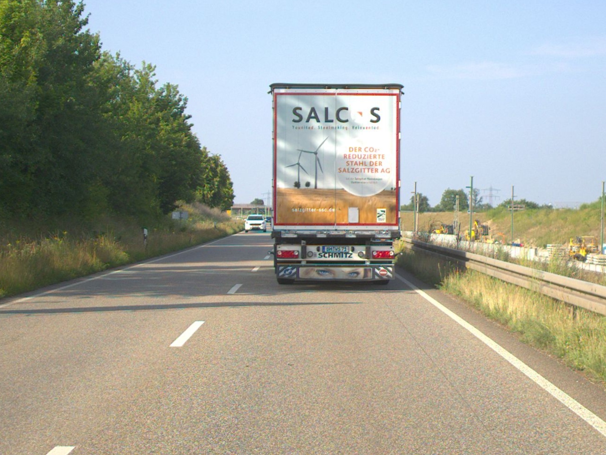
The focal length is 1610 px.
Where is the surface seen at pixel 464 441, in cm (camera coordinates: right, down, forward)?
(109, 144, 1089)

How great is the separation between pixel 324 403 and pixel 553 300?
30.0ft

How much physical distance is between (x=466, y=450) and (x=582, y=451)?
76 centimetres

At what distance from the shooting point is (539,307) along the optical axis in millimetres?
20749

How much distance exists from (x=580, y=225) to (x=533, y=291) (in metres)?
2.82

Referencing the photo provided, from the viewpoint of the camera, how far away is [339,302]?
2746 centimetres

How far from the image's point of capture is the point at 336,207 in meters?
31.0

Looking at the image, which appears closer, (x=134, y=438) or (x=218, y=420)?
(x=134, y=438)

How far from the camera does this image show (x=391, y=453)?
33.8 feet

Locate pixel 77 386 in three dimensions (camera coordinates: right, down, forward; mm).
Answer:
(-1997, 1401, 14311)

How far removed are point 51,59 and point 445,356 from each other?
3919 cm

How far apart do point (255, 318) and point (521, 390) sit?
9641 millimetres

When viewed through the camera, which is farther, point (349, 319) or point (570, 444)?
point (349, 319)

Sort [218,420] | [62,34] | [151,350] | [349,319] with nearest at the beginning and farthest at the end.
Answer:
[218,420], [151,350], [349,319], [62,34]

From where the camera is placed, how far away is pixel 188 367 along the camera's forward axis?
15915mm

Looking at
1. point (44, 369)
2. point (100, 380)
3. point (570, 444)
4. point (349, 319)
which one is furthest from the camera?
point (349, 319)

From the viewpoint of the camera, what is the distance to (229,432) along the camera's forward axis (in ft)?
37.1

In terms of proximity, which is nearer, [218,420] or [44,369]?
[218,420]

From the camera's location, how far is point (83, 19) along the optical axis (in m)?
57.8

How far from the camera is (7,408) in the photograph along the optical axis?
1268 centimetres

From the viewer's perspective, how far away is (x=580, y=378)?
1500 centimetres

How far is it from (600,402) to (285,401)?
8.45 ft

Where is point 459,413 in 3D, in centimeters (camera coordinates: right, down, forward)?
(121, 143, 1243)
